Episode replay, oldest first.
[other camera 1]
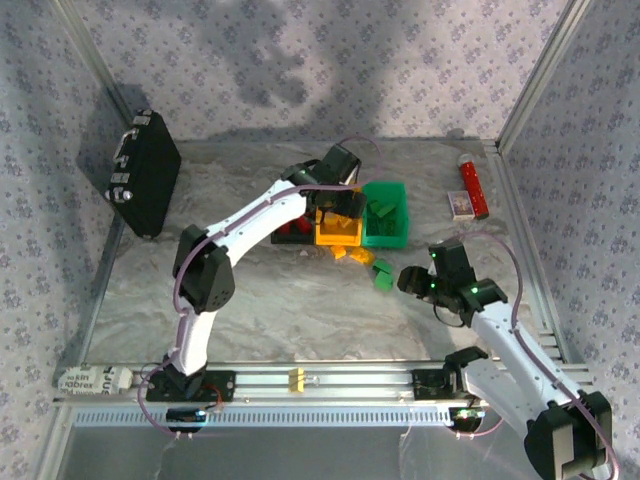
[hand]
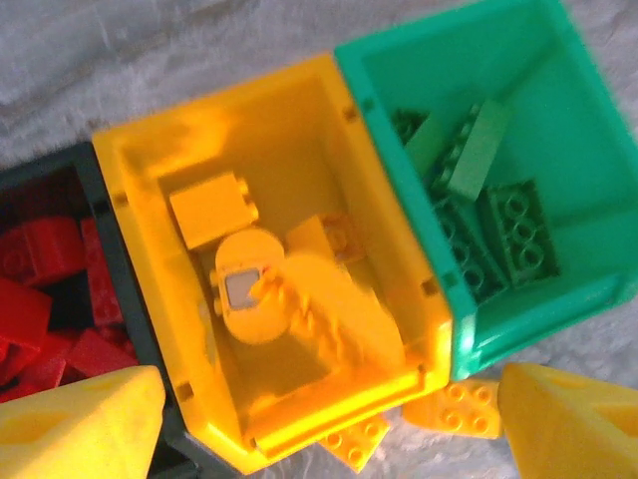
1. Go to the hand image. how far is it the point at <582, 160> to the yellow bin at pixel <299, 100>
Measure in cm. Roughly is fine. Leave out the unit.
16
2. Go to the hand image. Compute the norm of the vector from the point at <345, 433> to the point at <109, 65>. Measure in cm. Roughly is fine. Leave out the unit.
28
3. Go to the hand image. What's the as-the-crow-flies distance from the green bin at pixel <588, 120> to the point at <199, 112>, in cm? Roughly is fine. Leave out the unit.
20
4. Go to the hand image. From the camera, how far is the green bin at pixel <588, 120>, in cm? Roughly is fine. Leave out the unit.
20
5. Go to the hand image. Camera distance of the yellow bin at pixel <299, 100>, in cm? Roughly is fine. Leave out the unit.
20
